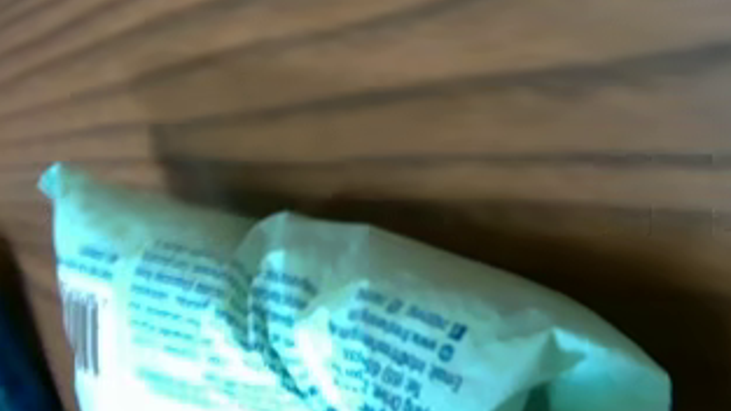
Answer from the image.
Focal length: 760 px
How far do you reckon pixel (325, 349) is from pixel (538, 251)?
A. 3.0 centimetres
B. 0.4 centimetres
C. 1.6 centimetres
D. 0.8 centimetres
A
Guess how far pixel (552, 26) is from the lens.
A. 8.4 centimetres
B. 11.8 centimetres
A
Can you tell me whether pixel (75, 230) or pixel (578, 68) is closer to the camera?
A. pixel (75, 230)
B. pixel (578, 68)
B
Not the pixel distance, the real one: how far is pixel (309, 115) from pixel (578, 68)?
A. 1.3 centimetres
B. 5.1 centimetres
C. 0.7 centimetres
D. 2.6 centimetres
B
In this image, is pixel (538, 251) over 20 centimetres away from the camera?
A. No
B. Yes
A
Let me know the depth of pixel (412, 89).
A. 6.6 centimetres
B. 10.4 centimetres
B
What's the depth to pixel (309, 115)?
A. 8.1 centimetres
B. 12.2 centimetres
B
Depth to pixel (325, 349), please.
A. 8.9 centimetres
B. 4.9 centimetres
A
